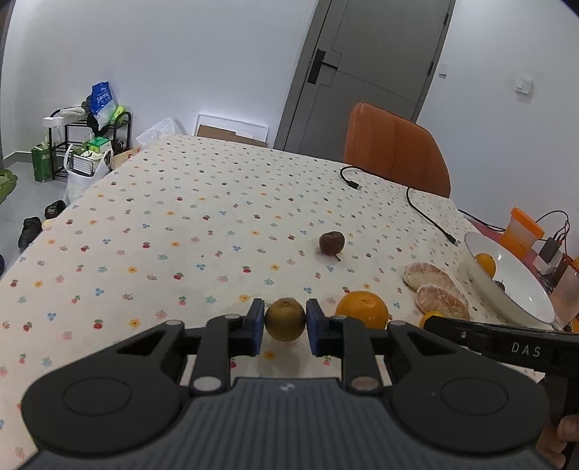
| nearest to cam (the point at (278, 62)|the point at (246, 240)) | The point at (246, 240). |
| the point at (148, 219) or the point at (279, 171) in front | The point at (148, 219). |
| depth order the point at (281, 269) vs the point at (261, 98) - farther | The point at (261, 98). |
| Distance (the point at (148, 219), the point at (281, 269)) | 5.3 inches. |
